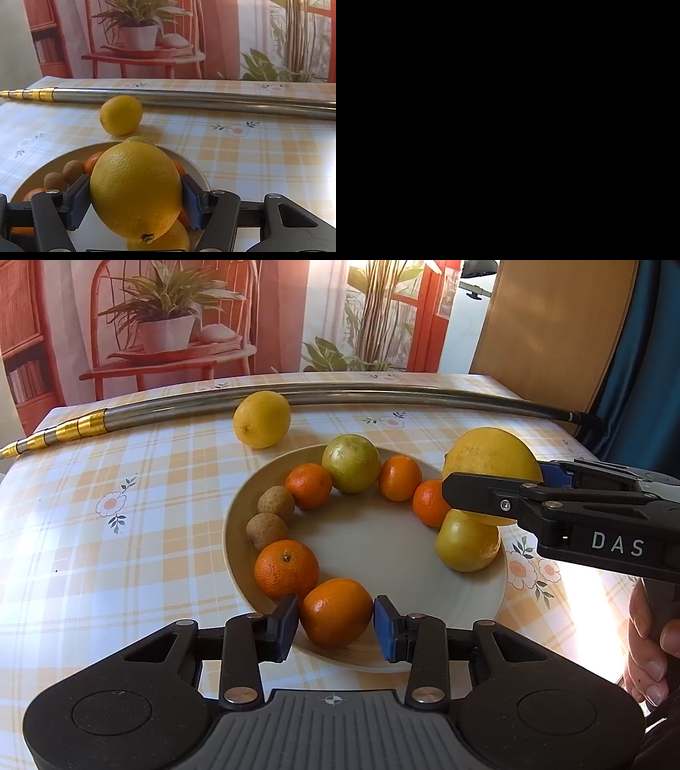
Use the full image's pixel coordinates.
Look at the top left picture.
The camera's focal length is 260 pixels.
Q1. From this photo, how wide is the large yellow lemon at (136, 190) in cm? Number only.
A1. 4.4

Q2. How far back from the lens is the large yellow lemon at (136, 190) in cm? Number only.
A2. 11.1

